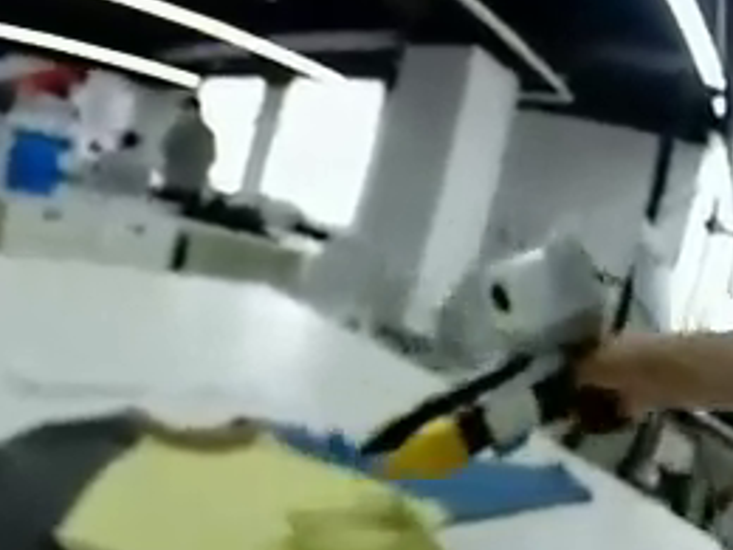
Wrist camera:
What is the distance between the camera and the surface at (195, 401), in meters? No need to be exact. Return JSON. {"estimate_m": 0.56}
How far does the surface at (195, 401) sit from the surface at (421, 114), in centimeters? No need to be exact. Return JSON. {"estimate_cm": 445}
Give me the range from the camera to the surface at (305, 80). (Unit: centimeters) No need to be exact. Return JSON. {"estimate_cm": 594}
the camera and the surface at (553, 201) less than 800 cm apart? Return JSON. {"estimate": true}
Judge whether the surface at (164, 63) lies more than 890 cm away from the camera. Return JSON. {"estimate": false}
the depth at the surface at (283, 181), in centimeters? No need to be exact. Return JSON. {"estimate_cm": 585}
